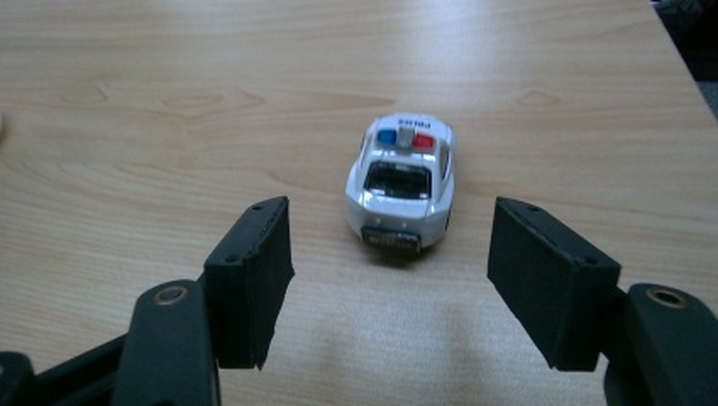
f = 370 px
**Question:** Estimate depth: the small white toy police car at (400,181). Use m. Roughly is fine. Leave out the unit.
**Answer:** 0.13

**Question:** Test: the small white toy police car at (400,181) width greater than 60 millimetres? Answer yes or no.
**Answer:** no

